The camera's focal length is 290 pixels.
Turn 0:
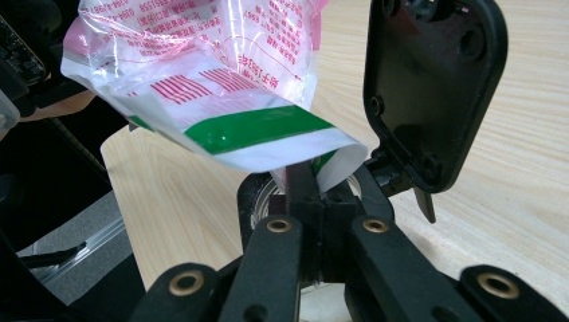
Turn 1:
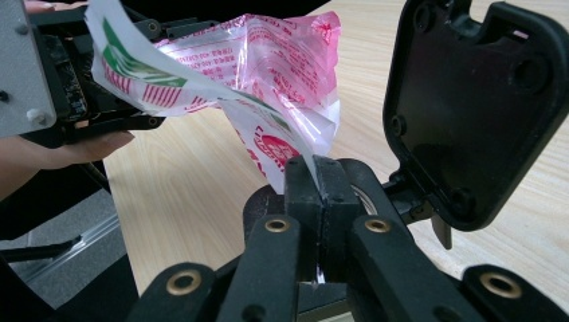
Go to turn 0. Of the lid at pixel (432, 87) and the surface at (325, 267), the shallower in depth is the surface at (325, 267).
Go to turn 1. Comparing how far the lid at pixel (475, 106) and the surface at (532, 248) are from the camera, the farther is the surface at (532, 248).
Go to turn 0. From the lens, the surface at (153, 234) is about 29.1 centimetres away.
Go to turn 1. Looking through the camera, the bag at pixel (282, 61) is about 17.5 centimetres away.
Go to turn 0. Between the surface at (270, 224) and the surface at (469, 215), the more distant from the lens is the surface at (469, 215).
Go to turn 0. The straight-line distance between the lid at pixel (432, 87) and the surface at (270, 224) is 7.6 centimetres.
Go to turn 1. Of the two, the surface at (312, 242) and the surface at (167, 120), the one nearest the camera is the surface at (312, 242).
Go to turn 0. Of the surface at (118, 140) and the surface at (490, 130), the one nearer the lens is the surface at (490, 130).
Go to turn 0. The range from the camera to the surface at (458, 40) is 8.6 centimetres.
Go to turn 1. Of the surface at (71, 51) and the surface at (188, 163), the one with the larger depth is the surface at (188, 163).
